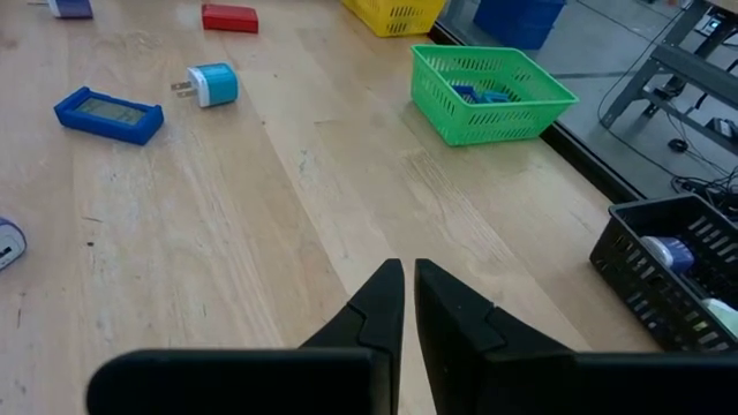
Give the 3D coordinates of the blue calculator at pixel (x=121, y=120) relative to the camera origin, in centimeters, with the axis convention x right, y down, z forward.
(-18.8, -6.8, 28.0)

